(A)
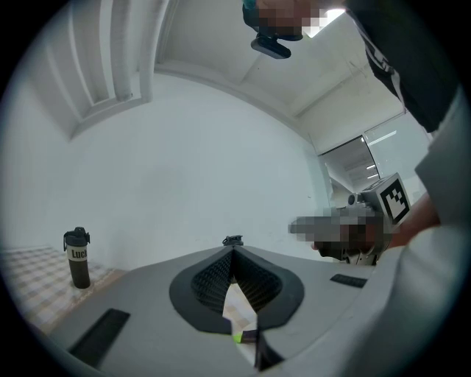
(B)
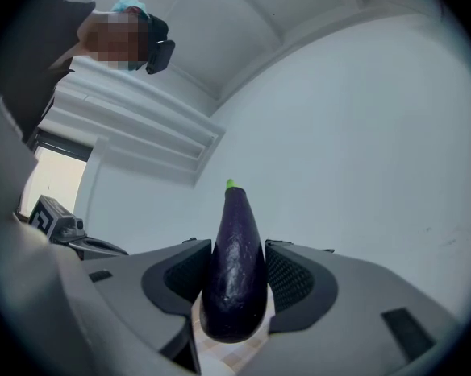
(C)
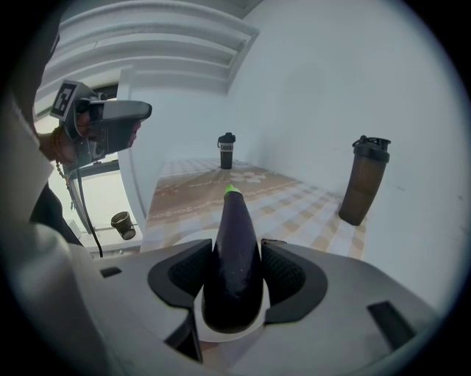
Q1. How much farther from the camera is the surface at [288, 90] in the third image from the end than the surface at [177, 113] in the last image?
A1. 93.5 cm

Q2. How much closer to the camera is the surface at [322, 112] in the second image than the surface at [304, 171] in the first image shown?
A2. 91.9 cm

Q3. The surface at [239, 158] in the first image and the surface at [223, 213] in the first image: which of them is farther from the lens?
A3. the surface at [239, 158] in the first image

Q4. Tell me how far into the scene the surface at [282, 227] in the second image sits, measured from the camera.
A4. 55.3 cm

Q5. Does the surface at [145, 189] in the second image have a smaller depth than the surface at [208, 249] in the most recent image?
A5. no

